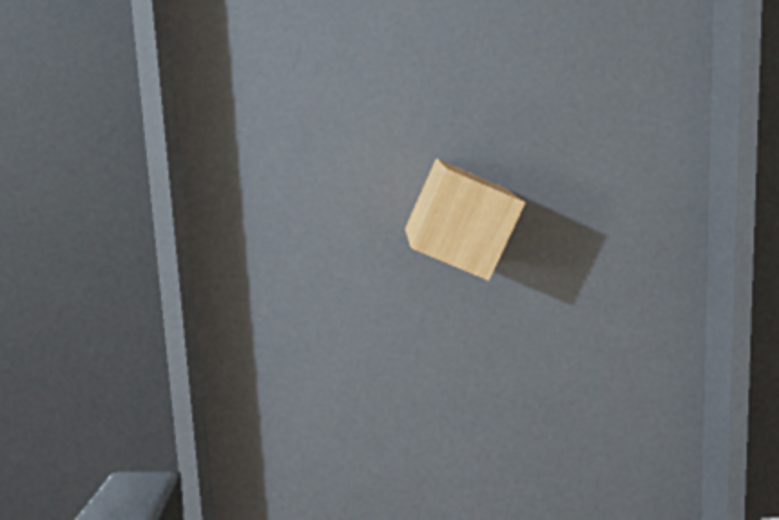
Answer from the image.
how far do the fingers have to go forward to get to pixel column 759, row 345
A) 15.7 cm B) 3.7 cm C) 7.6 cm D) 1.8 cm
Answer: A)
how far do the fingers have to go forward to get to the block
A) 12.4 cm B) 40.6 cm C) 18.4 cm D) 27.4 cm
Answer: A)
how far do the fingers have to go forward to get to the tray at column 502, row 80
A) 15.3 cm B) 7.0 cm C) 10.3 cm
Answer: A)
how far do the fingers have to go forward to get to pixel column 569, row 31
A) 15.4 cm B) 7.6 cm
Answer: A)
how far do the fingers have to go forward to get to pixel column 709, row 169
A) 9.1 cm B) 26.3 cm C) 15.4 cm
Answer: C)
how much to nudge the hand left or right for pixel column 759, row 345
A) 11.4 cm to the right B) 11.4 cm to the left
Answer: A)
